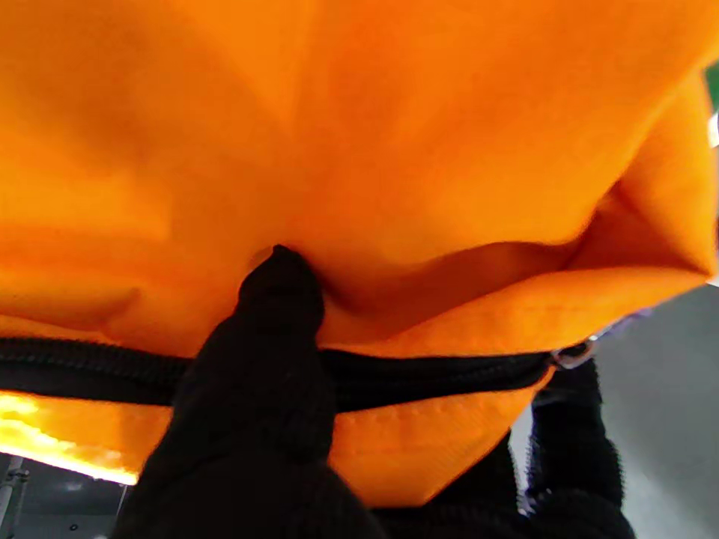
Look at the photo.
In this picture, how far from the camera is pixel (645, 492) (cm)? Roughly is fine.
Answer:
44 centimetres
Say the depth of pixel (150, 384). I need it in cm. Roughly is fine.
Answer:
10 centimetres
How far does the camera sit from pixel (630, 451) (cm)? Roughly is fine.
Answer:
47 centimetres
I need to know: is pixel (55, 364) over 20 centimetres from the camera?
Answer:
no
